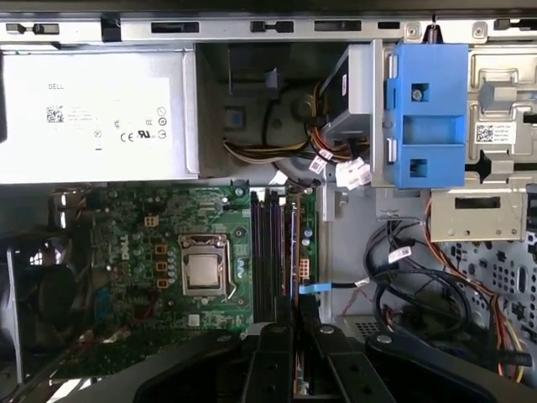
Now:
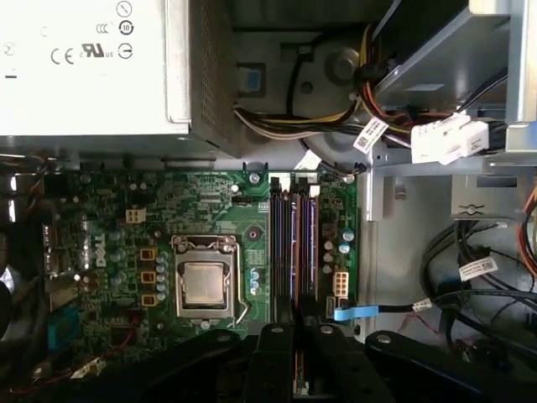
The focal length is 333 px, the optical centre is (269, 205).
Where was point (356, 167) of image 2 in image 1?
[313, 182]
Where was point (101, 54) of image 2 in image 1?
[149, 136]
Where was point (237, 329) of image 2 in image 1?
[229, 303]
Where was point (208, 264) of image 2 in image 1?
[206, 256]
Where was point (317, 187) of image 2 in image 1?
[284, 198]
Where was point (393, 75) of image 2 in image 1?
[328, 127]
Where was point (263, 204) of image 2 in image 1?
[245, 210]
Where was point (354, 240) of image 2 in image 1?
[313, 236]
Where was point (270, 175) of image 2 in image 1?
[250, 189]
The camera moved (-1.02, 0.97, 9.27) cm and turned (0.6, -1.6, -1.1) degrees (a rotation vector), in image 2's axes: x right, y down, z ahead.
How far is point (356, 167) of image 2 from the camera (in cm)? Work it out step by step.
In image 1: (313, 182)
Lens distortion: small
Corrected for the turn = (313, 182) rotated by (-0.6, 1.6, 1.1) degrees = (323, 186)
Disparity in x = 323 - 356 = -33 px
Pixels from centre = 323 - 269 = 54 px
Depth = (focal length * move right - pixels from centre * move ahead) / disparity = (333 * (-1.02) - 54 * 9.27) / (-33) = (-339.66 - 500.58) / (-33) = -840.24 / (-33) = 25.5 cm
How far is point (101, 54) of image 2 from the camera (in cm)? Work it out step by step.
In image 1: (149, 136)
Lens distortion: small
Corrected for the turn = (149, 136) rotated by (-0.6, 1.6, 1.1) degrees = (161, 138)
Disparity in y = 138 - 54 = 84 px
Pixels from centre = 138 - 205 = -67 px
Depth = (focal length * move down - pixels from centre * move ahead) / disparity = (333 * 0.97 - (-67) * 9.27) / 84 = (323.01 - (-621.09)) / 84 = 944.1 / 84 = 11.2 cm
